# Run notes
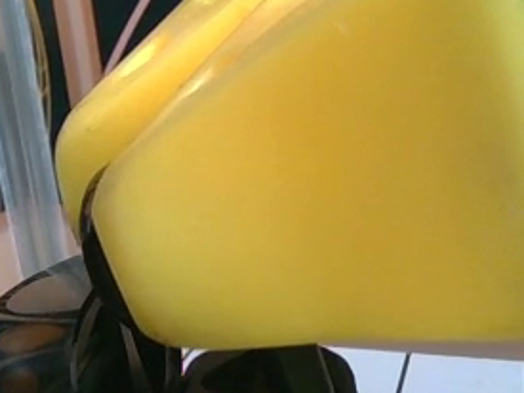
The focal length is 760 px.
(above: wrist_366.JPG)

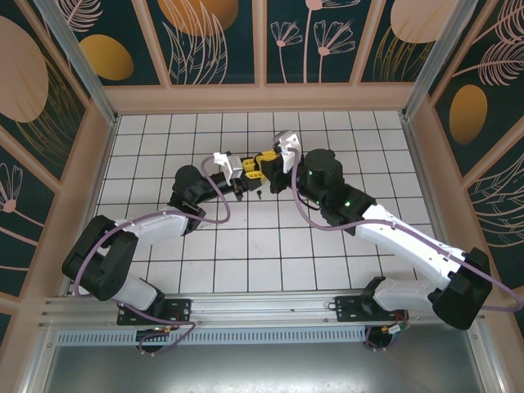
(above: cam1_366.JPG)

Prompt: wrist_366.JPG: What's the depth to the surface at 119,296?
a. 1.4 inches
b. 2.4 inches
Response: b

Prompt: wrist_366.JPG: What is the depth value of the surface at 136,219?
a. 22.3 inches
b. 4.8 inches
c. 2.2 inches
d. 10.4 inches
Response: c

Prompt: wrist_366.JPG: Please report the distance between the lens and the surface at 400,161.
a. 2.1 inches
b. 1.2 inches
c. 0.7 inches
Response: a

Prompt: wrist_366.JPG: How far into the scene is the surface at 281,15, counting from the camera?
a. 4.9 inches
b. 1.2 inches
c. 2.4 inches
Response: c

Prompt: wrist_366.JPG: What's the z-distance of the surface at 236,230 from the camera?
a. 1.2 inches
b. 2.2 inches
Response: b

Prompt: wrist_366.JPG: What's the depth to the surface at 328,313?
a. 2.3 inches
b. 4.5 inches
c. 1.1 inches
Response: a

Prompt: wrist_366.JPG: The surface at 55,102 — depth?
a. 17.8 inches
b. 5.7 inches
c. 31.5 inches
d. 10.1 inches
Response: c

